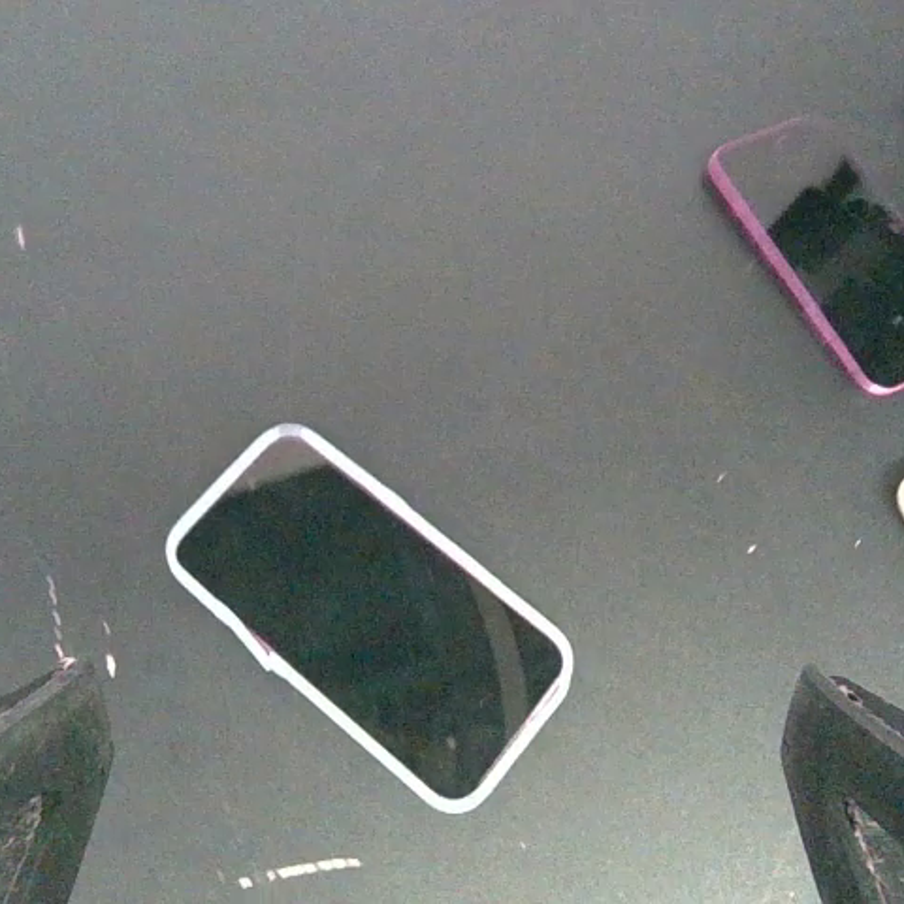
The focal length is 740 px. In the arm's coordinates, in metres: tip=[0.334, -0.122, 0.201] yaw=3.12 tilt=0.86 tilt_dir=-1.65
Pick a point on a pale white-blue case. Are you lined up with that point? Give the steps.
Pale white-blue case: pixel (370, 613)
Going straight down, the gripper lands at: (414, 757)
Gap right in the image: about -0.017 m
Gap up in the image: about 0.051 m
Image right, in the arm's axes = (cos(yaw), sin(yaw)) = (cos(3.12), sin(3.12)) = (-1.000, 0.022)
Image up, in the arm's axes = (-sin(yaw), cos(yaw)) = (-0.022, -1.000)
Move = gap right * image right + gap up * image up = -0.017 * (-1.000, 0.022) + 0.051 * (-0.022, -1.000) = (0.016, -0.051) m
Goal = tip + move = (0.334, -0.122) + (0.016, -0.051) = (0.350, -0.173) m
Distance to move = sqrt(0.016^2 + (-0.051)^2) = 0.053 m
Lined up (within 0.02 m)? 0.053 >= 0.02, so no
